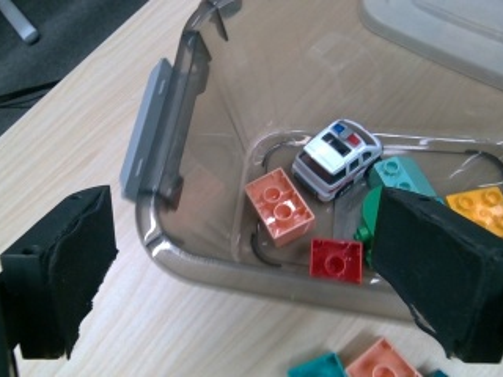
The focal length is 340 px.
Which direction of camera yaw, left or right, would take the car farther from the middle of the image? left
In an upside-down mirrored copy of this picture, flipped only top to bottom, which half holds the car: right or left? right
